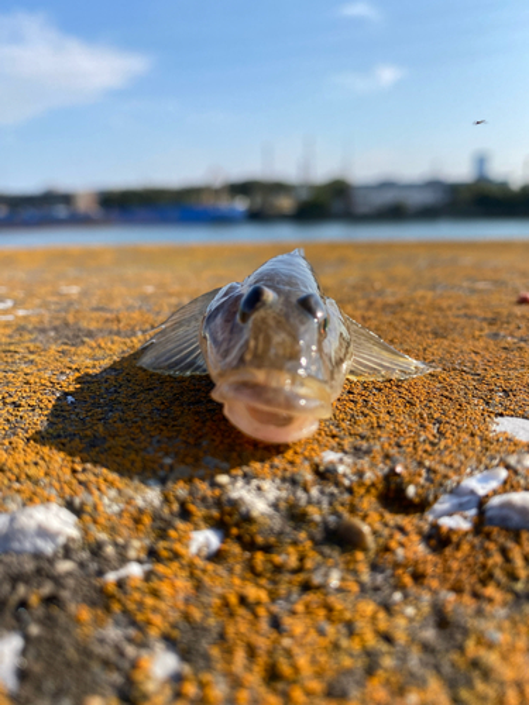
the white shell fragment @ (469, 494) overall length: 0.5 inches
